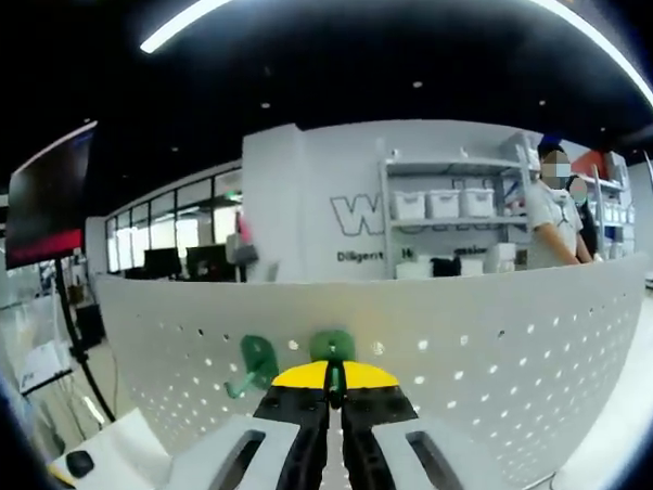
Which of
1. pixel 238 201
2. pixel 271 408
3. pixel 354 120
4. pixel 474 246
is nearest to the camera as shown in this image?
pixel 271 408

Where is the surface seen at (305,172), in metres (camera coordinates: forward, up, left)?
(2.745, 0.893, 0.264)

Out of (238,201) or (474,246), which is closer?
(474,246)

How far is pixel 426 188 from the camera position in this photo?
2.370m

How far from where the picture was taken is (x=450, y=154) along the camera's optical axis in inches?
91.76

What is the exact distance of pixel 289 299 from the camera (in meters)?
0.129

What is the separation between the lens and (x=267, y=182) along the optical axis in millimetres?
2669

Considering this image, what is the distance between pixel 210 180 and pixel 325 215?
2.387 meters

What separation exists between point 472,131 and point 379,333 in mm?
3172

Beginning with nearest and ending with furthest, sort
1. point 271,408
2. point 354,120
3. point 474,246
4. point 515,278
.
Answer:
1. point 271,408
2. point 515,278
3. point 474,246
4. point 354,120

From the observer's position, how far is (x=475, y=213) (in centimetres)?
172.9

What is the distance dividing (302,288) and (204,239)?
412.3cm

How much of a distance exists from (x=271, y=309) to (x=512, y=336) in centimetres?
15.4

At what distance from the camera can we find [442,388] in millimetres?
111

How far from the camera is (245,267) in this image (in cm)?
272.5

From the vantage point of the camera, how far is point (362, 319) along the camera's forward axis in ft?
0.395

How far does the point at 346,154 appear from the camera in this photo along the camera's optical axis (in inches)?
104.26

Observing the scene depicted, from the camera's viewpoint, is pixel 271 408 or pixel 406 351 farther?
pixel 406 351

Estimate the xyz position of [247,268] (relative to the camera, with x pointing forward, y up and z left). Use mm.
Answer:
(2716, -281, 971)

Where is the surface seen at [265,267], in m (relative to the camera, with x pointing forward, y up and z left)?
(2.671, -0.261, 0.731)

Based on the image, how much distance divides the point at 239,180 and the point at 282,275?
6.260 feet

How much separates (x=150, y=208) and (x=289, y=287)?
18.386 feet

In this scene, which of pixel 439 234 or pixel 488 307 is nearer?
pixel 488 307
